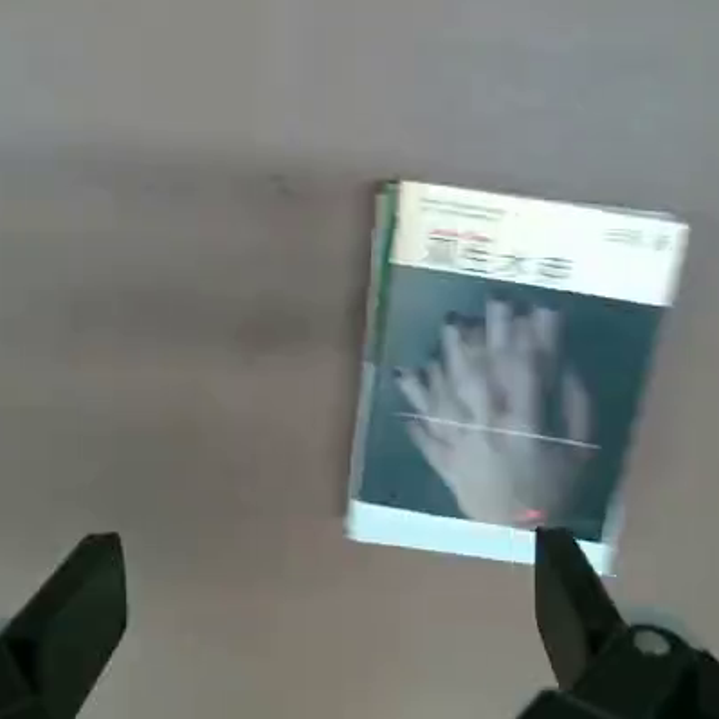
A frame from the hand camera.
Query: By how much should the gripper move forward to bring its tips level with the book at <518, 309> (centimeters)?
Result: 27.0 cm along the approach axis.
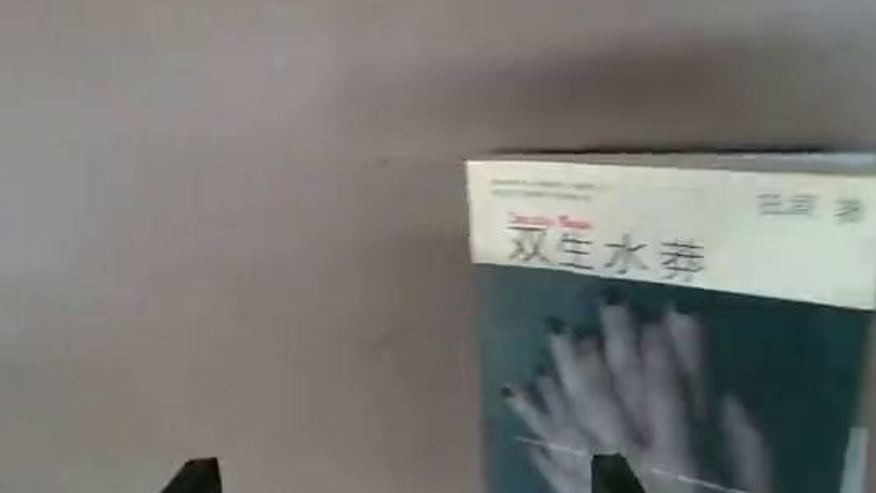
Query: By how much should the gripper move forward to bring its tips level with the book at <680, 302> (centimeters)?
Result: 11.3 cm along the approach axis.
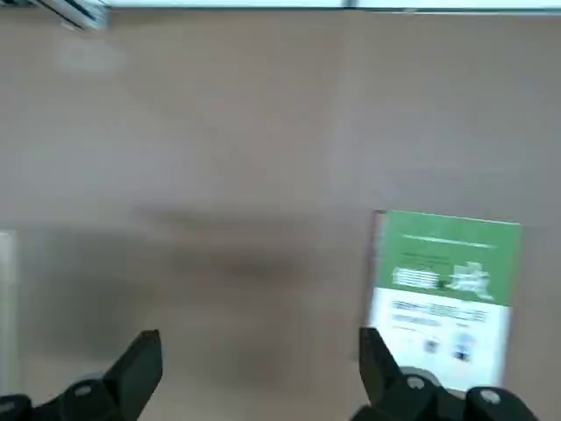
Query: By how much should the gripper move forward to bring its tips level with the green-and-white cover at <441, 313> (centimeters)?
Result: 30.5 cm along the approach axis.
